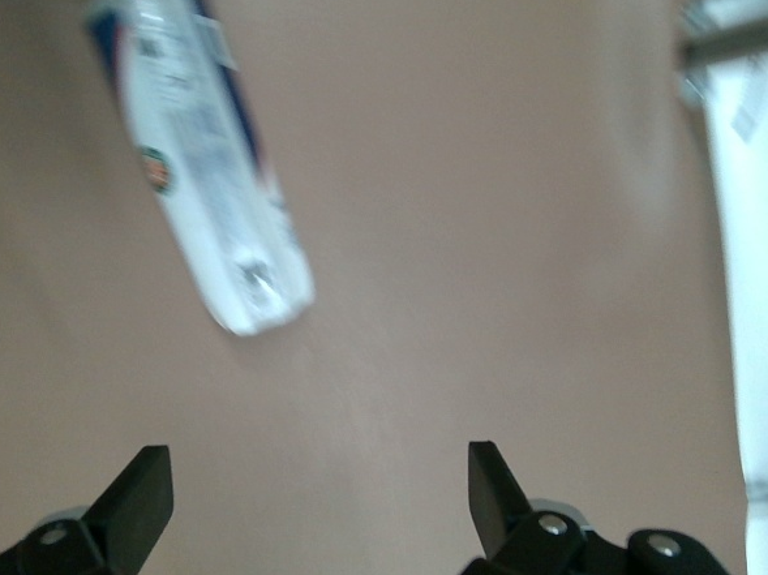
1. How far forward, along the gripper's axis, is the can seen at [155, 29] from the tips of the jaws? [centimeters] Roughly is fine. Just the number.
15
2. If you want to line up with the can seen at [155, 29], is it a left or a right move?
left
